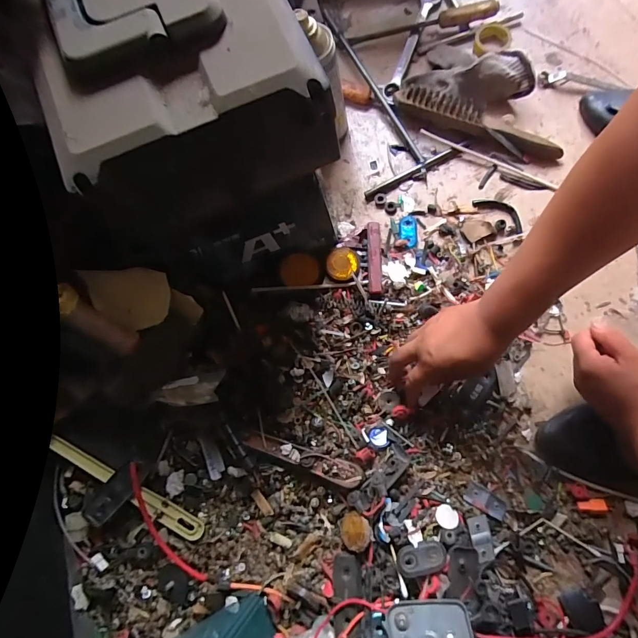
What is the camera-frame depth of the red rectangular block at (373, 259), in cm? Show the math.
Edge pixels: (373, 221), (376, 296)
Physical size across the line of sight ≈ 10.2 cm
Size in pixels = √((376 − 373)² + (296 − 221)²) = 75 px
Focal length ≈ 390 px
Depth = focal length × physical size / size in pixels = 390 × 10.2 / 75 = 53.0 cm
